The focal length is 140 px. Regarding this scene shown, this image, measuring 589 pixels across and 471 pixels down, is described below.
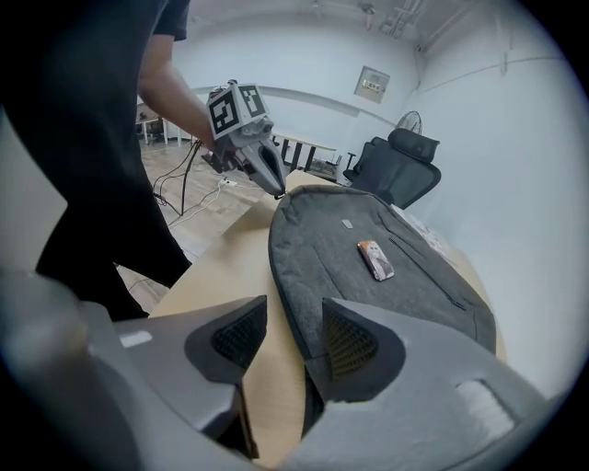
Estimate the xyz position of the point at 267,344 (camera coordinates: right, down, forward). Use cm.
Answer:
(-2.8, 11.7, 11.8)

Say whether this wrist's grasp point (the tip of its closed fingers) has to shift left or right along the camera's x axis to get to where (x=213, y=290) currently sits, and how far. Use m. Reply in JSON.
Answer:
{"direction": "left", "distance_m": 0.091}

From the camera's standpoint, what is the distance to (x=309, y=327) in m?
0.118

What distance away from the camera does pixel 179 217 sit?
1.117m

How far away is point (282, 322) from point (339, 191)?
0.907ft

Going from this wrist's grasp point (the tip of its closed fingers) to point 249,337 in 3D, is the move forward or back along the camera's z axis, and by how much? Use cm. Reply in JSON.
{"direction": "back", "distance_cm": 3.3}

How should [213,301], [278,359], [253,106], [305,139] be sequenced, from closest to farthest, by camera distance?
[278,359] < [213,301] < [253,106] < [305,139]

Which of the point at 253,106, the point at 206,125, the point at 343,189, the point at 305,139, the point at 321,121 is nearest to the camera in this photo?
the point at 253,106

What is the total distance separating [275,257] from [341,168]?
7.698ft

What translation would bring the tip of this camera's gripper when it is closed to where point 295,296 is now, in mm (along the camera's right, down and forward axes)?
(8, 18, 34)

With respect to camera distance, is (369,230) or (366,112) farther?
(366,112)

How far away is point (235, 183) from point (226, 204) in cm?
47.3

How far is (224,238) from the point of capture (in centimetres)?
20.5

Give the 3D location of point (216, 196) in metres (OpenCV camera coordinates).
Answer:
(-0.900, -0.397, 1.459)

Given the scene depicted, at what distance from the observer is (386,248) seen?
0.735 feet

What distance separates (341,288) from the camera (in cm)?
15.9

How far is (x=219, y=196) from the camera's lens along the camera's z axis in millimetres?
1470

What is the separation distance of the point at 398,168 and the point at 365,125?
1634 millimetres

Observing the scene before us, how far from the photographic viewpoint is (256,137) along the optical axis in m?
0.204

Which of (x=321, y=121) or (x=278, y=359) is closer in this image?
(x=278, y=359)

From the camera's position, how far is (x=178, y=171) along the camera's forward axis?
1.659m

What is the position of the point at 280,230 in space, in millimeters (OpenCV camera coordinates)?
(-21, -1, 203)

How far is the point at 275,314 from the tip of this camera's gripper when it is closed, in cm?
5.9

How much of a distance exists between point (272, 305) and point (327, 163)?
7.781ft

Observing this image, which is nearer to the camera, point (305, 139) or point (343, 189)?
point (343, 189)

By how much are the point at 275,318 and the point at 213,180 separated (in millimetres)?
2028

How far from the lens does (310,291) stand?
149 millimetres
